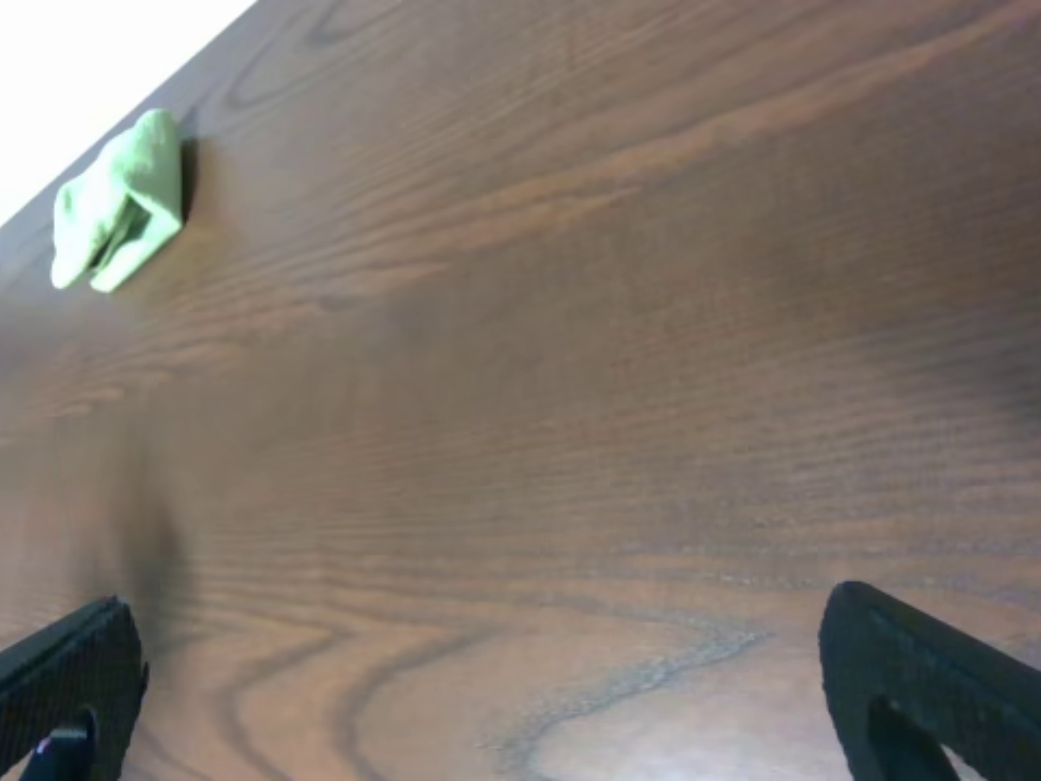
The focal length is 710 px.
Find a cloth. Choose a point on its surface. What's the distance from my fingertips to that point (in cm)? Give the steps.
Where the fingertips would meet: pixel (462, 646), depth ≈ 9.5 cm
Cloth: pixel (120, 202), depth ≈ 55.2 cm
Ahead = object depth − fingertip depth = 55.2 − 9.5 = 45.7 cm
Right of the fingertips ≈ -27.1 cm
Down from the fingertips ≈ -18.1 cm
Straight-line distance = √(ahead² + right² + down²) = √(45.7² + (-27.1)² + (-18.1)²) = 56.1 cm
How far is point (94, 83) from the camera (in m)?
0.731
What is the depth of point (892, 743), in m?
0.082
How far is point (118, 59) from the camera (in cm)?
70.1
